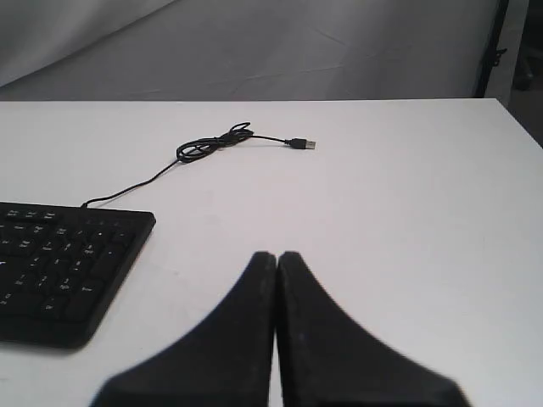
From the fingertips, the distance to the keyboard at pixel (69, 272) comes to 0.28 metres.
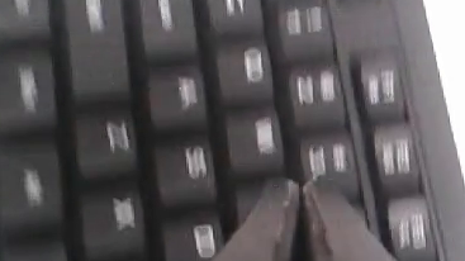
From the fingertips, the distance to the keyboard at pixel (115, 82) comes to 0.07 metres.
